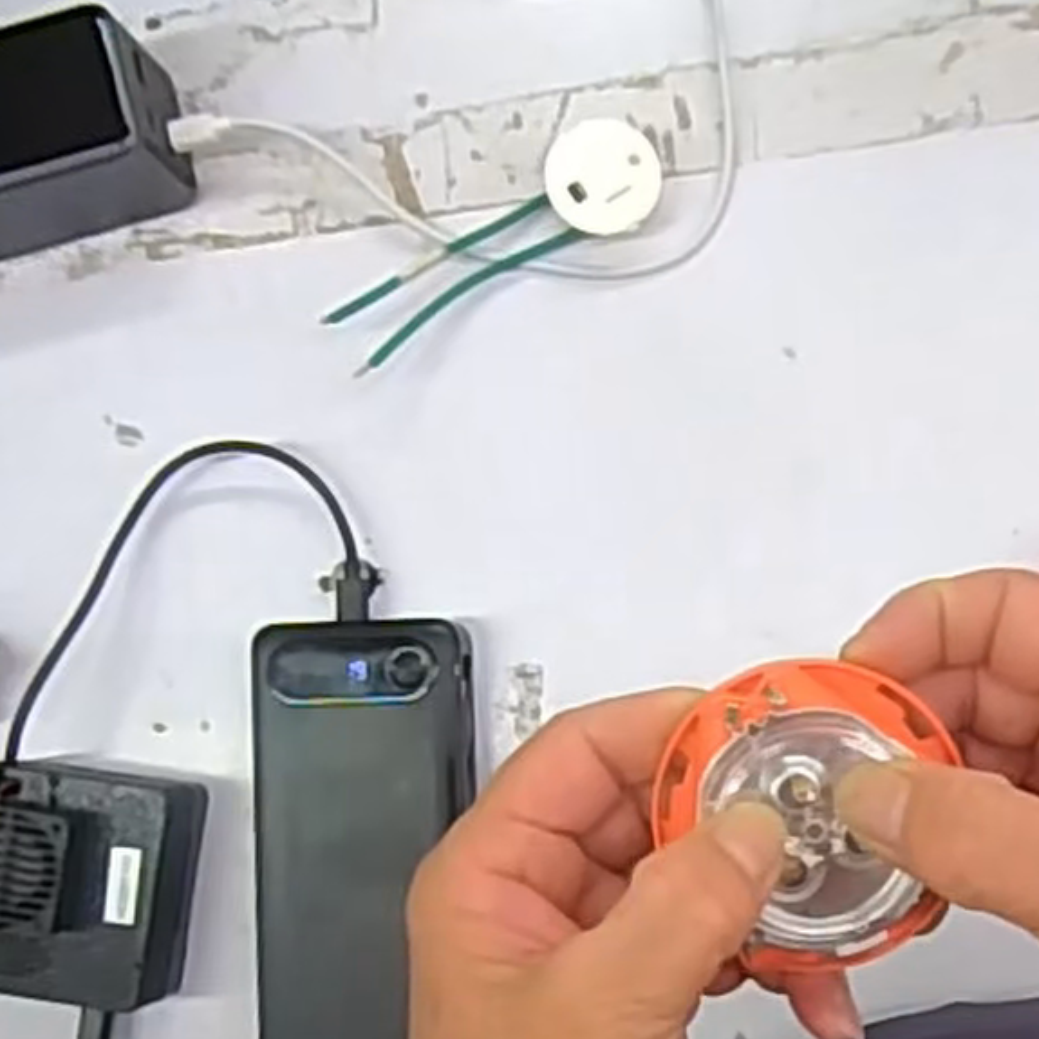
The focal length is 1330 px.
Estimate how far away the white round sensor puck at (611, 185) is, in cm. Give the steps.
Edges: (542, 177), (664, 177)
Real size ≈ 4.3 cm
Apparent size = 664 − 542 = 122 px
Distance = focal length × real size / apparent size = 1330 × 4.3 / 122 = 46.9 cm
